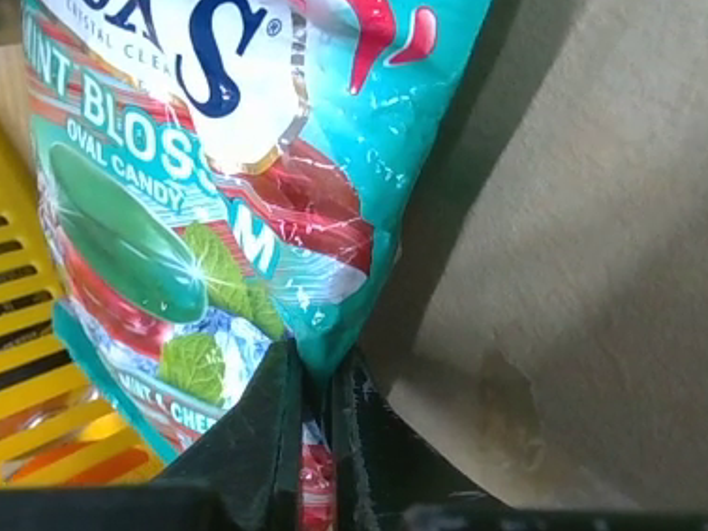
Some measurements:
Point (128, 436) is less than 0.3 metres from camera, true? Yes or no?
Yes
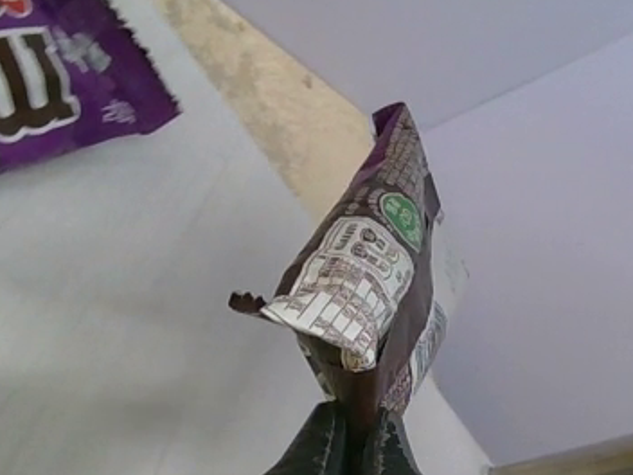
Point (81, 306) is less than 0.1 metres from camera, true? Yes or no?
No
